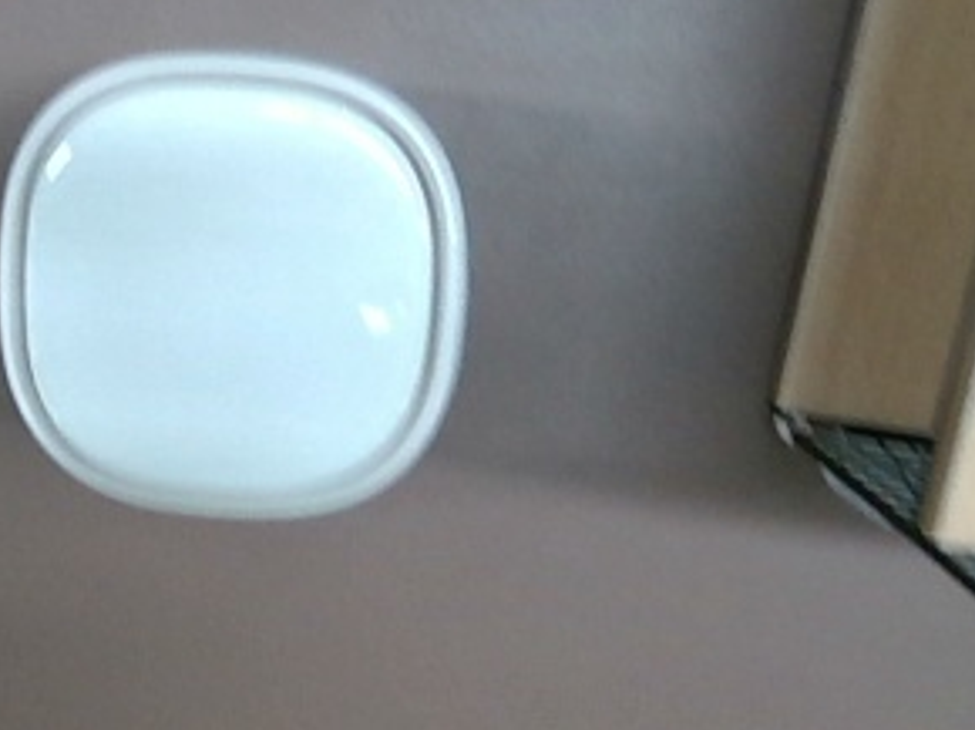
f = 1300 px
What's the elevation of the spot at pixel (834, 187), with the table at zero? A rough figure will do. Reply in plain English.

Measured up from the table, the spot at pixel (834, 187) is at 2 centimeters.

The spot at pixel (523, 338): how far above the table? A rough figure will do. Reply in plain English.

The spot at pixel (523, 338) is 0 centimeters above the table.

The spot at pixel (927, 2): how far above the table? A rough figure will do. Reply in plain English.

The spot at pixel (927, 2) is 2 centimeters above the table.

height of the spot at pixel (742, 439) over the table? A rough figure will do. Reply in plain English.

The spot at pixel (742, 439) is 0 centimeters above the table.

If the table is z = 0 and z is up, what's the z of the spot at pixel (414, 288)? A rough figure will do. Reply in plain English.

Relative to the table, the height of the spot at pixel (414, 288) is 13 centimeters.

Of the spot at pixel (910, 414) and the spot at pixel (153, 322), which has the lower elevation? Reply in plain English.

Of the spot at pixel (910, 414) and the spot at pixel (153, 322), the spot at pixel (910, 414) is lower.

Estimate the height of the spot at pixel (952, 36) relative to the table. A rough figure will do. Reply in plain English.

Measured up from the table, the spot at pixel (952, 36) is at 2 centimeters.

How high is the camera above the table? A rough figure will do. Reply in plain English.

The lens's height over the table is 49 centimeters.

